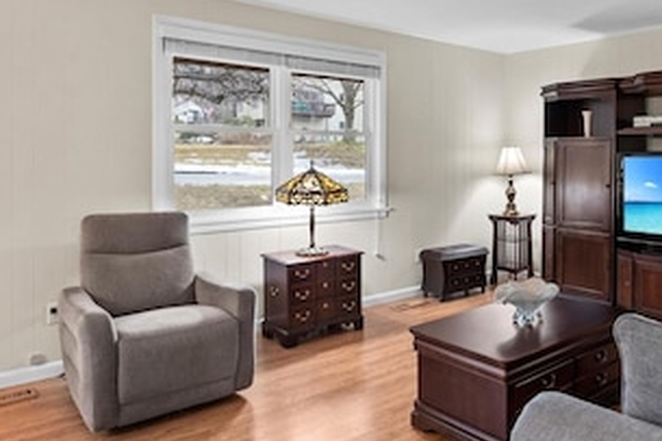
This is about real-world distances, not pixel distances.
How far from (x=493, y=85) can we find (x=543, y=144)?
94 centimetres

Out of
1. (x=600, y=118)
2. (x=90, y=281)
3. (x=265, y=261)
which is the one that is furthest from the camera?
(x=600, y=118)

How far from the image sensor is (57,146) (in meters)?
3.70

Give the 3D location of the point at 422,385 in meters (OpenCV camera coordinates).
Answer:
(0.45, 0.76, 2.85)

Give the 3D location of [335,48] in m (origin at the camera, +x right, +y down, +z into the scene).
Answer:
(0.06, -1.37, 4.64)

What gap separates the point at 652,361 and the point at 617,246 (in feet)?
12.3

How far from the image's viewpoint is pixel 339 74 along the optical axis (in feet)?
15.5

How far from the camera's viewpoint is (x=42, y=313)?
12.3ft

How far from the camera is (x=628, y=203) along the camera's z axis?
449cm

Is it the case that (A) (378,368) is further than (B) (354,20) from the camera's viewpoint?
No

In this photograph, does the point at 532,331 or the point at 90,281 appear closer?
the point at 532,331

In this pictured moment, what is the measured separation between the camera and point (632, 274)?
14.3 ft

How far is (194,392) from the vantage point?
316cm

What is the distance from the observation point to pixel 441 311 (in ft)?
15.7

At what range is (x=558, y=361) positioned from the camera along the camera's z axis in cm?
261

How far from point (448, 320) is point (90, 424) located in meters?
1.71

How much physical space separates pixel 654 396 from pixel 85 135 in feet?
11.3

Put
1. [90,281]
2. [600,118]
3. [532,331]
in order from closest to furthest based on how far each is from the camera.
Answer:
[532,331] < [90,281] < [600,118]

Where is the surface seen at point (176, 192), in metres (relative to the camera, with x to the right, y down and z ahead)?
(-0.99, -0.21, 4.21)

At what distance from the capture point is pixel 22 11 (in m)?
3.53

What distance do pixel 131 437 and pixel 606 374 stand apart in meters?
2.27

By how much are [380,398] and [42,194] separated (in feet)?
7.30
